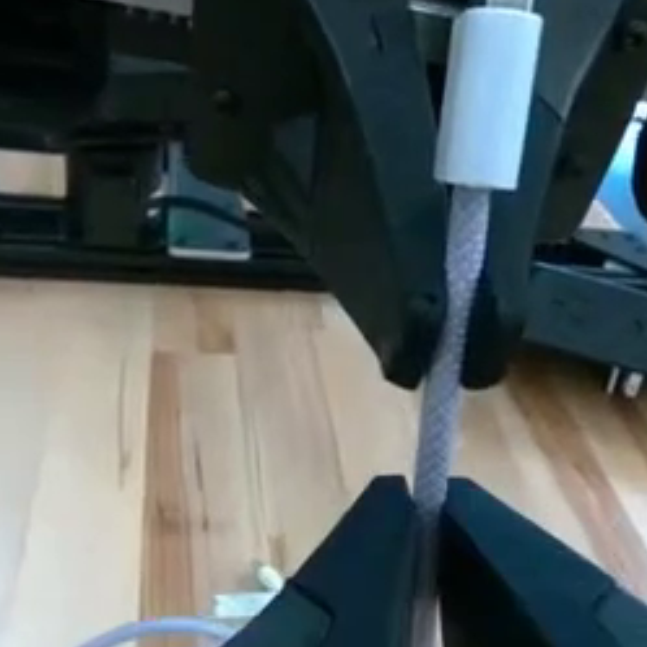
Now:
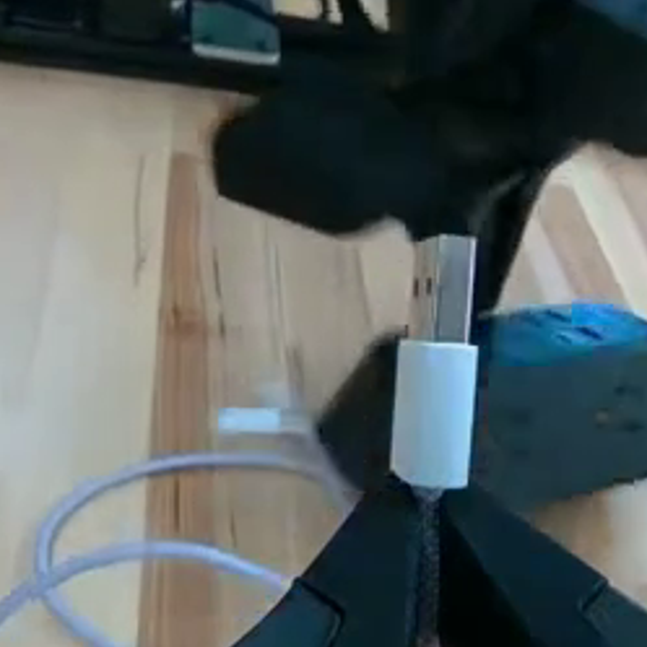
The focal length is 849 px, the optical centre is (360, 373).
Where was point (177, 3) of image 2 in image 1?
[153, 212]
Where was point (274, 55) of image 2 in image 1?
[245, 253]
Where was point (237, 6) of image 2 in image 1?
[209, 213]
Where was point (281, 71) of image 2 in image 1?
[254, 266]
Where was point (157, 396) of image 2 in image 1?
[143, 595]
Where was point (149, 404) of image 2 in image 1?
[136, 604]
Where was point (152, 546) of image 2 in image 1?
out of view
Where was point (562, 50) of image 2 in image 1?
moved
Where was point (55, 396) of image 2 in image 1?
[44, 604]
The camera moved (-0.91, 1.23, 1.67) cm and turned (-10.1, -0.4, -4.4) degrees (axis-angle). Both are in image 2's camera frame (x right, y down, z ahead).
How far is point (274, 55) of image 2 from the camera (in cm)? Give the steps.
Match in image 1: (245, 253)
Lens distortion: small
Corrected for the turn = (245, 253) rotated by (10.1, 0.4, 4.4) degrees = (262, 86)
Parallax in y = 86 - 55 = 31 px
Pixels from centre = 86 - 373 = -287 px
Depth = (focal length · move down - pixels from centre · move ahead) / parallax = (849 · 1.23 - (-287) · 1.67) / 31 = (1044.27 - (-479.29)) / 31 = 1523.56 / 31 = 49.1 cm
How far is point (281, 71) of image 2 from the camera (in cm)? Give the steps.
Match in image 1: (254, 266)
Lens distortion: small
Corrected for the turn = (254, 266) rotated by (10.1, 0.4, 4.4) degrees = (271, 101)
Parallax in y = 101 - 71 = 30 px
Pixels from centre = 101 - 373 = -272 px
Depth = (focal length · move down - pixels from centre · move ahead) / parallax = (849 · 1.23 - (-272) · 1.67) / 30 = (1044.27 - (-454.24)) / 30 = 1498.51 / 30 = 50.0 cm
